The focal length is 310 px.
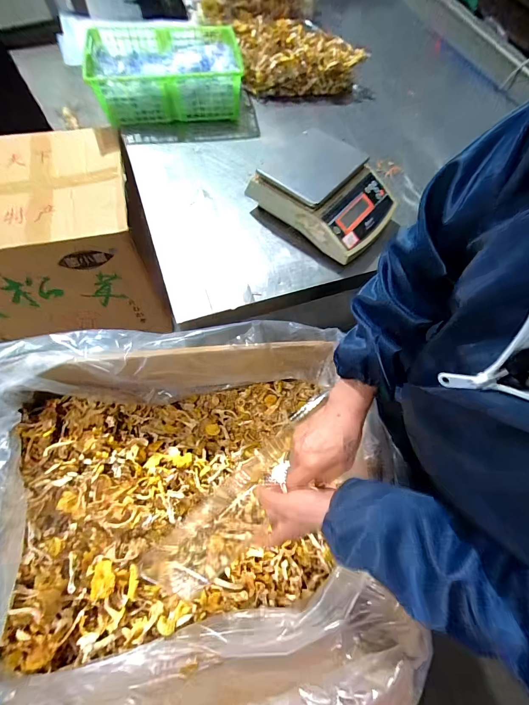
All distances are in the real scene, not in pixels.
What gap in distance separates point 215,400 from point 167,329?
642 mm

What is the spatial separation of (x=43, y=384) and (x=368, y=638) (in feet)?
1.91

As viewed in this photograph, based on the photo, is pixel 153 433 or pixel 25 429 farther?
pixel 153 433

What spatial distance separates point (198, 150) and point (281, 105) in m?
0.26

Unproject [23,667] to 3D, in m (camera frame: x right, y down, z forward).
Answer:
(-0.321, 0.419, 0.410)

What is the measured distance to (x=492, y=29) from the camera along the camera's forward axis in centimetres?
133.8

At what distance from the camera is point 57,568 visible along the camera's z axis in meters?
0.46

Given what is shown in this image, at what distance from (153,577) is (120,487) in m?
0.15

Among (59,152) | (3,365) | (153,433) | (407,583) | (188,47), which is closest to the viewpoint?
(407,583)

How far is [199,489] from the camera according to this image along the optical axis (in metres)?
0.56

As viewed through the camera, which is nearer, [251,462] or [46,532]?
[46,532]

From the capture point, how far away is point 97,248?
2.705ft

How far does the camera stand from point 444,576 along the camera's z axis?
0.856ft

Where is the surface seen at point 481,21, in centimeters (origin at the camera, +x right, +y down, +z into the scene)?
(92.6, -141.6, 131.8)

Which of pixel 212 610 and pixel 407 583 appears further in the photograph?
pixel 212 610

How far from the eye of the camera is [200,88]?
26.24 inches

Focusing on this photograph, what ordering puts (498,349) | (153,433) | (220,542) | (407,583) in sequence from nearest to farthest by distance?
(498,349), (407,583), (220,542), (153,433)

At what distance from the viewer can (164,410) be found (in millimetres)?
652

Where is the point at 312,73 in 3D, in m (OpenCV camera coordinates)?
(0.119, -0.688, 0.761)

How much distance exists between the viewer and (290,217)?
582 millimetres

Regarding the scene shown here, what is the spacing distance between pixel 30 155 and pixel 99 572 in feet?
3.54

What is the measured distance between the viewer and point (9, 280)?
2.758ft

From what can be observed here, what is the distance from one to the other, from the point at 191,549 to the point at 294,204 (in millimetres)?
620
